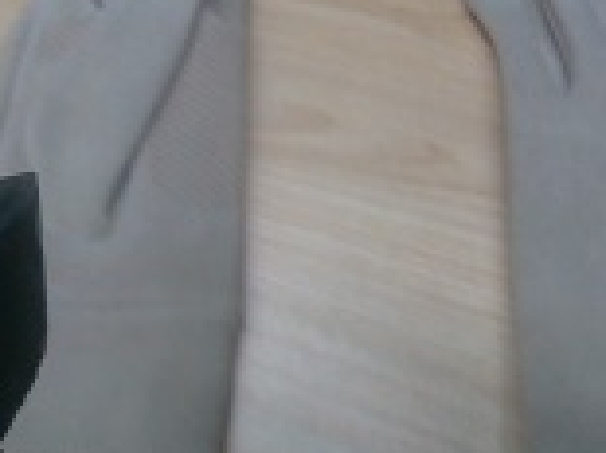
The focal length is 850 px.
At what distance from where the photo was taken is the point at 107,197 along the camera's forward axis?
0.23 m

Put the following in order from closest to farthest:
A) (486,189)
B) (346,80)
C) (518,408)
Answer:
(518,408) → (486,189) → (346,80)

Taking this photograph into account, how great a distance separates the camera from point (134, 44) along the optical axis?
259 millimetres

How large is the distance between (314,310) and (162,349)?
42mm

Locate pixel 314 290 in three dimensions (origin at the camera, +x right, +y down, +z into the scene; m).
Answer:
(0.003, 0.017, 0.228)

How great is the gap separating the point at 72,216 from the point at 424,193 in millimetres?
99

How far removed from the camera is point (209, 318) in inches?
8.41

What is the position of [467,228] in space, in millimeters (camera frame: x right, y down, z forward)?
(45, 0, 238)

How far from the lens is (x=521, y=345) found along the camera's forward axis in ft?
0.68

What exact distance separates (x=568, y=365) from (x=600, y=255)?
3.1 cm

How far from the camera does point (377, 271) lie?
0.23m

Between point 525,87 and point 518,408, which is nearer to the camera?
point 518,408

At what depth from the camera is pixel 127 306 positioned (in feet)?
0.69

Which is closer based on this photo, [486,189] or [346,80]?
[486,189]

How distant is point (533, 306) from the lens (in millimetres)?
211

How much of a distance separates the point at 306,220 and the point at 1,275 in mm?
161

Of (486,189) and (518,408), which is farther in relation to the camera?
(486,189)

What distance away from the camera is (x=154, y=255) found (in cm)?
22.1

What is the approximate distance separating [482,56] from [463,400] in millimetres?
122

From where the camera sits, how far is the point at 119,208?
0.756 ft

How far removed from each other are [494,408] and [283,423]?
5.0 cm

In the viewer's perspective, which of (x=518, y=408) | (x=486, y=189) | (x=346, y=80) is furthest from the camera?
(x=346, y=80)

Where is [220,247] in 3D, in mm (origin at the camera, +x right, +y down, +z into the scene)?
(-22, 6, 225)
